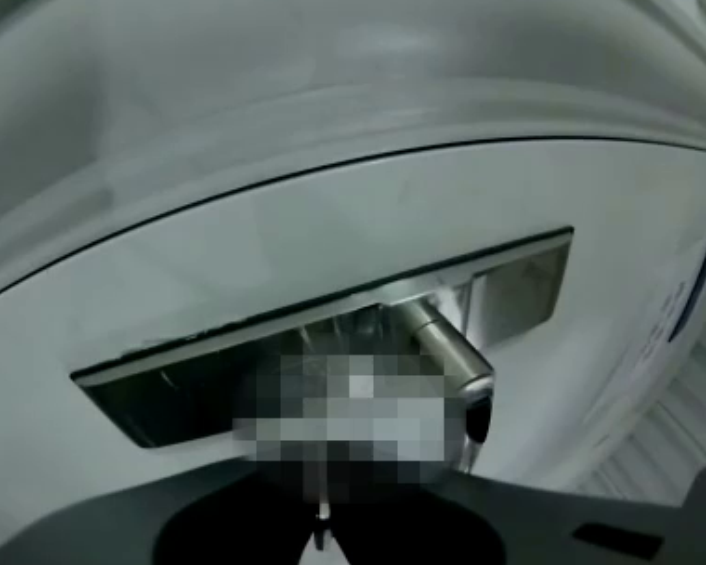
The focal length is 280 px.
Of the point at (418, 346) and the point at (283, 216), the shallower in depth is the point at (283, 216).
Comparing the point at (114, 125) and the point at (316, 313), the smaller distance from the camera belongs to the point at (114, 125).
The point at (103, 192) and the point at (435, 158) differ in depth, and the closer of them is the point at (103, 192).
The picture puts the lock plate at (181, 380) at a depth of 11.7 cm.
The point at (261, 164) appears at a camera distance of 10.0 cm.
